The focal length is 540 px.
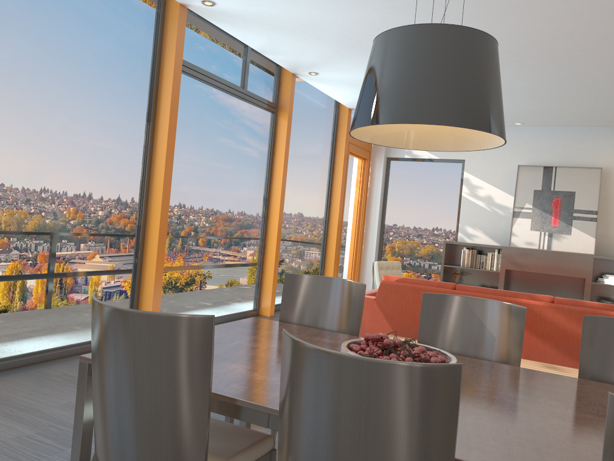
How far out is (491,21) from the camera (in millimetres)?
4688

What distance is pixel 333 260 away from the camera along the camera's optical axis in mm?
8703

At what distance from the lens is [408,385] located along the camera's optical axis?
1202 mm

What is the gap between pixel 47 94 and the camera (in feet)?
13.1

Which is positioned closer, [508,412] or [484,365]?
[508,412]

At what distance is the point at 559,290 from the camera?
7.94m

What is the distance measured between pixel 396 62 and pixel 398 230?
813 cm

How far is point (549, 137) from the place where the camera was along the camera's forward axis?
28.4ft

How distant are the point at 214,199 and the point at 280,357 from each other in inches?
159

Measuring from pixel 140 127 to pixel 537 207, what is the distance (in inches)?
248

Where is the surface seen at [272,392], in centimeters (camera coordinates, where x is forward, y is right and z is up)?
(170, -11, -51)

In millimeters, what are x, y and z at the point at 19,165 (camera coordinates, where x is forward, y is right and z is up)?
(3862, -2061, 465)

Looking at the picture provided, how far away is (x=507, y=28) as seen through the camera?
4815 mm

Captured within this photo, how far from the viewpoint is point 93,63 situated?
4.36 m

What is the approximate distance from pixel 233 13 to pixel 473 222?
5728mm

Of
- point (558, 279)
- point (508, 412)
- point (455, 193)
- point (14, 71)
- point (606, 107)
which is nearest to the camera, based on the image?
point (508, 412)

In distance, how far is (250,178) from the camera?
660 cm

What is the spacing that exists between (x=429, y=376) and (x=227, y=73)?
5342mm

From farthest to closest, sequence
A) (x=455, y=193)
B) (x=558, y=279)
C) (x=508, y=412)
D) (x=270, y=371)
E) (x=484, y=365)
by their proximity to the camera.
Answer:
1. (x=455, y=193)
2. (x=558, y=279)
3. (x=484, y=365)
4. (x=270, y=371)
5. (x=508, y=412)

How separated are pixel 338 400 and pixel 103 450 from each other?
0.86m

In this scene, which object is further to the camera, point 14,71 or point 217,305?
point 217,305

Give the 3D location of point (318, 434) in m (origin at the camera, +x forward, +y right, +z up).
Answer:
(1.29, 0.03, -0.49)

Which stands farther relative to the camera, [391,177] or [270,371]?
[391,177]
